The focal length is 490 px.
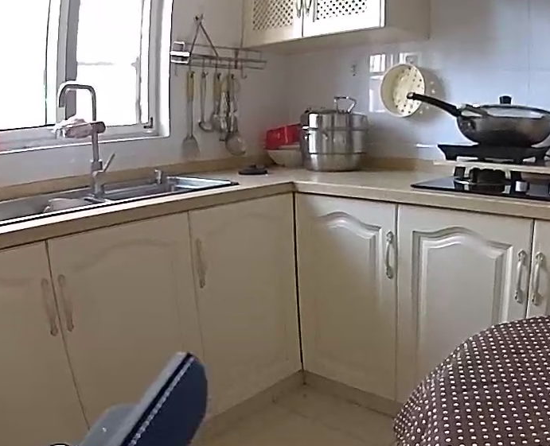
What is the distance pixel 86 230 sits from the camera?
1.160m

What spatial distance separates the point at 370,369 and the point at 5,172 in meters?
1.419

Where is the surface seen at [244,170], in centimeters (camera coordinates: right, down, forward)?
(-13.1, -21.9, 206.3)

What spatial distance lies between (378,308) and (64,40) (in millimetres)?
1500

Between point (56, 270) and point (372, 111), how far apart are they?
4.839ft

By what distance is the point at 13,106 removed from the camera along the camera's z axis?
1584 mm

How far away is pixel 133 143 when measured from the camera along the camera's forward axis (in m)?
1.864

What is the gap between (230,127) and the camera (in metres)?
2.166

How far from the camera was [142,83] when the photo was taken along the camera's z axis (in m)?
2.007

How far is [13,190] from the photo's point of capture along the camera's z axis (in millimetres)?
1512

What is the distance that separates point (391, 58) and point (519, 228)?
1.094 m

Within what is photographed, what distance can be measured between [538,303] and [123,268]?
1.090 meters

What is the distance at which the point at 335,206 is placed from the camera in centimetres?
156.8

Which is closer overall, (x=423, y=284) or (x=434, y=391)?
(x=434, y=391)

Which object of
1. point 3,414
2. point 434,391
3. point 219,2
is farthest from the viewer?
point 219,2

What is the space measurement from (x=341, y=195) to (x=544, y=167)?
2.071 feet

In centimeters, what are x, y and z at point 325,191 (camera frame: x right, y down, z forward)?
(16.2, -10.3, 158.1)

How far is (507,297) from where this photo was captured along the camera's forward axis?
1.195m

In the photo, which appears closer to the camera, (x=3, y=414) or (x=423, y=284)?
(x=3, y=414)

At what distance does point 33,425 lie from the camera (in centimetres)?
107.6

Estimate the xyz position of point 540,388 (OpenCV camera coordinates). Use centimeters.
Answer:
(28.4, 18.7, 46.0)

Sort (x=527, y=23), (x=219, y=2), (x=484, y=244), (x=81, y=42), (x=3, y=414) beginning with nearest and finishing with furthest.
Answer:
(x=3, y=414)
(x=484, y=244)
(x=527, y=23)
(x=81, y=42)
(x=219, y=2)

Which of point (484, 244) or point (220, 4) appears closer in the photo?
point (484, 244)
